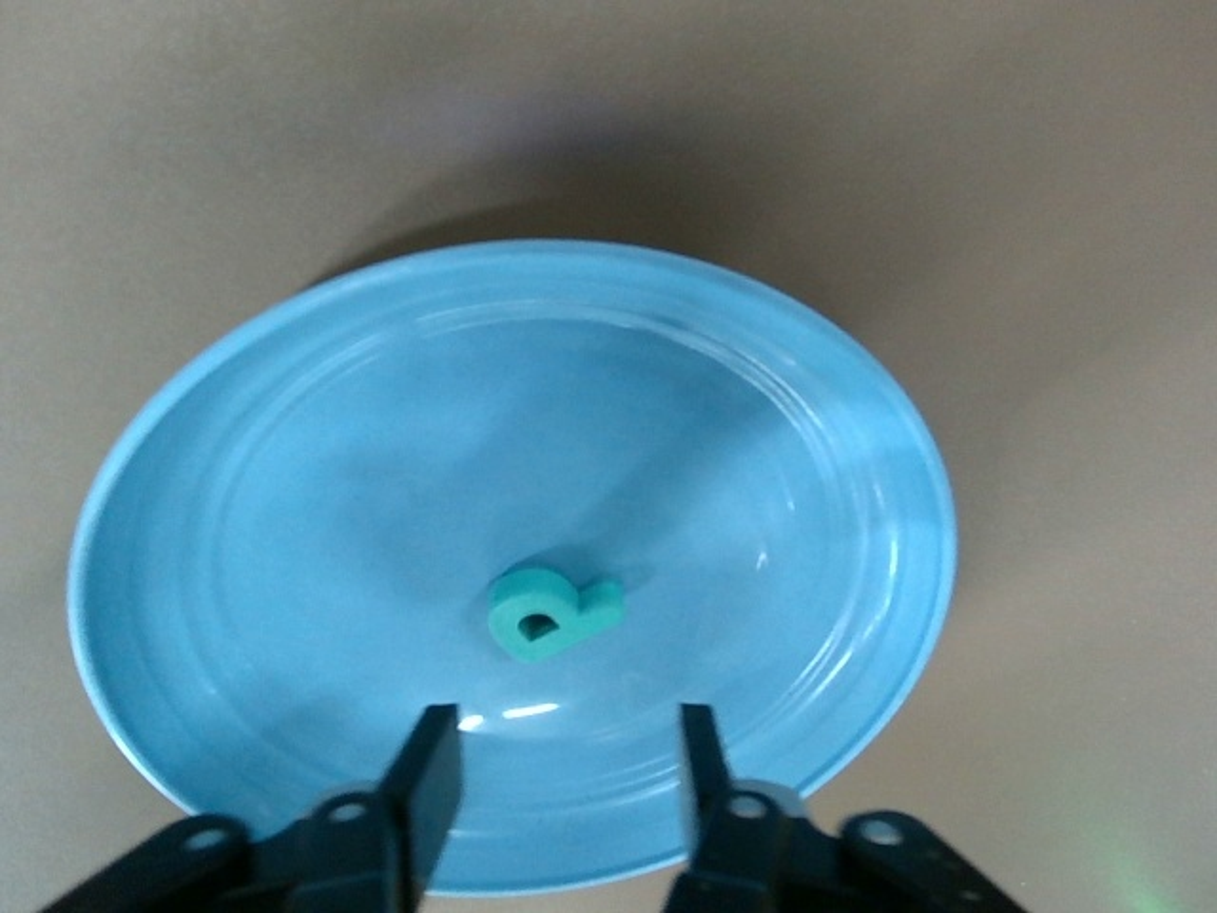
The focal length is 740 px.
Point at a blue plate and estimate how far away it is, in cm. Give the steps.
Position in the image: (453, 417)
Opposite edges: (71, 567), (953, 567)
Span in pixels = 953 - 71 = 882 px
True span ≈ 18.5 cm
Distance = focal length * true span / span in pixels = 740 * 18.5 / 882 = 15.5 cm
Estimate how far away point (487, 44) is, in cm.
12.6
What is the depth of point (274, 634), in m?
0.174
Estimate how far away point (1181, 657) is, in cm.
24.5
